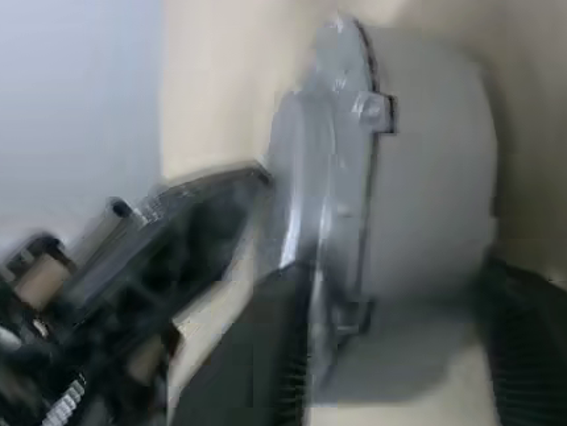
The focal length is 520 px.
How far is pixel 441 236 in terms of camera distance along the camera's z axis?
3.23 inches

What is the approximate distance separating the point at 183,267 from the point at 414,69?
79 millimetres

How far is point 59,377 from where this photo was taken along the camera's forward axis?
0.152m

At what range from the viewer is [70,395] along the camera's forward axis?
0.503 feet

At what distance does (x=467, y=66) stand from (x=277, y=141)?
51mm

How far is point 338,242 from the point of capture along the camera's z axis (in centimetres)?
8.3

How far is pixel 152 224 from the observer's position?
0.432 ft

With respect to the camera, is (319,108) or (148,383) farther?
(148,383)

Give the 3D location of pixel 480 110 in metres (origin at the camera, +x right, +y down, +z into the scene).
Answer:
(0.033, -0.017, 0.084)

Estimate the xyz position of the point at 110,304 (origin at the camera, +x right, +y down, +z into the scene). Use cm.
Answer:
(-4.4, 2.3, 13.7)

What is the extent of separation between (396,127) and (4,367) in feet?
0.433

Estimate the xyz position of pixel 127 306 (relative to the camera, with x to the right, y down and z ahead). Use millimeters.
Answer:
(-40, 24, 138)

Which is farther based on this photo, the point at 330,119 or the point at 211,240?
the point at 211,240

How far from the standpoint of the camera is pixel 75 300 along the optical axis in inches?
5.43

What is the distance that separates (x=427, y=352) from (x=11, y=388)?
0.404 ft

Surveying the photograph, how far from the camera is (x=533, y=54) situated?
0.299ft

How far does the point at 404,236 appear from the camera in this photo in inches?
3.20

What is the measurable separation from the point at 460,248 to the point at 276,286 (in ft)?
0.101

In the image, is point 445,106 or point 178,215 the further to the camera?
point 178,215

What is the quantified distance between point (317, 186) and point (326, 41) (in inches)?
1.24

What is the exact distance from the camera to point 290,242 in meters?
0.094
